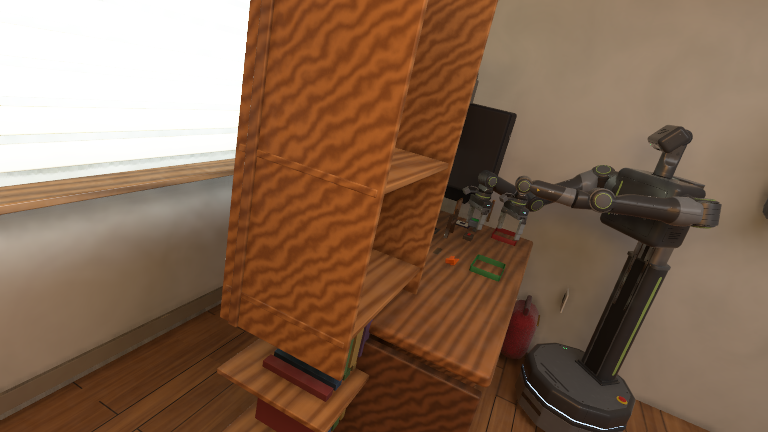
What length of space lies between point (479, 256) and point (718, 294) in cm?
134.8

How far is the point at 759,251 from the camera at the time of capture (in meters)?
1.990

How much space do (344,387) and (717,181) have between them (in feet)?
6.756

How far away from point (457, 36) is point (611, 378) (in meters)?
1.828

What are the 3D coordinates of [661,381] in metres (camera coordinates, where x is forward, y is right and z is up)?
(2.302, 1.579, -0.942)

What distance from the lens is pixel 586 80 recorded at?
2134 mm

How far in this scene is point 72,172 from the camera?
1.412m

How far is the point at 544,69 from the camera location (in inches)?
86.77

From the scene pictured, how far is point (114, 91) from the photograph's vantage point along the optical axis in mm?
1383

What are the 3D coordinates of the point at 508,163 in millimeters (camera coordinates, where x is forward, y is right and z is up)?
(2388, 735, 310)

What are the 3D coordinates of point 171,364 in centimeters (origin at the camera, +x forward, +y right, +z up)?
(187.7, -98.6, -68.9)

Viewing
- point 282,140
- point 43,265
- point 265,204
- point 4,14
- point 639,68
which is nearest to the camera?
point 282,140

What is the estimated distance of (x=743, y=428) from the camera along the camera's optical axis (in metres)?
2.184

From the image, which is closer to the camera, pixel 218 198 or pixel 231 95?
pixel 231 95

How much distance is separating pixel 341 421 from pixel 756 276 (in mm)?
2145

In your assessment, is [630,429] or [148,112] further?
[630,429]

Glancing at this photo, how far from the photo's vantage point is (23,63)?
3.912ft

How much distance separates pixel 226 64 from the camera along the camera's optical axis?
1771 mm

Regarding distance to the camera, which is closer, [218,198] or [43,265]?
[43,265]

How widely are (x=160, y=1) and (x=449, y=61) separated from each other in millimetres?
1050

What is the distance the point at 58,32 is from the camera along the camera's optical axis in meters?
1.189

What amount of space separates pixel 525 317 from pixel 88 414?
6.982ft

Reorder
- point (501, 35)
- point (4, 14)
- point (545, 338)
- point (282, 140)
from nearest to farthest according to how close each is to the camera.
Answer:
point (282, 140), point (4, 14), point (501, 35), point (545, 338)
